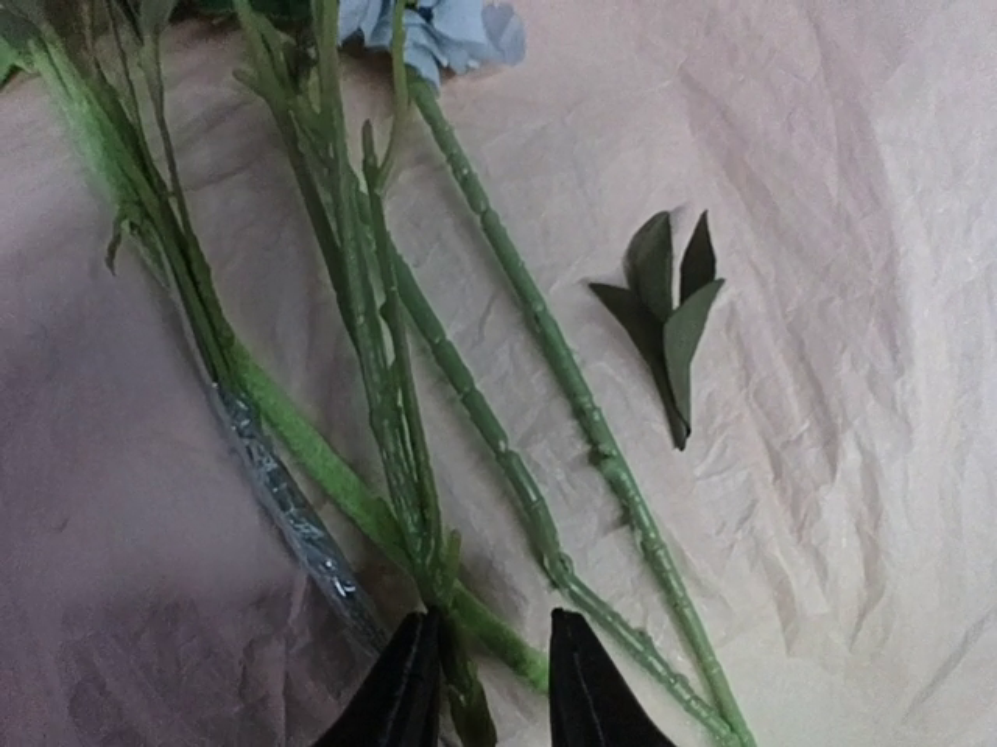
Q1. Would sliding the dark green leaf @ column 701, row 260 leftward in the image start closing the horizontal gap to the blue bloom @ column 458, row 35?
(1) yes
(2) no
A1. 1

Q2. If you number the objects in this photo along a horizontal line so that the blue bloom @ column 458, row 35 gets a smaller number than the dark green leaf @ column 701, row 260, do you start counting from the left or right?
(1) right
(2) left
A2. 2

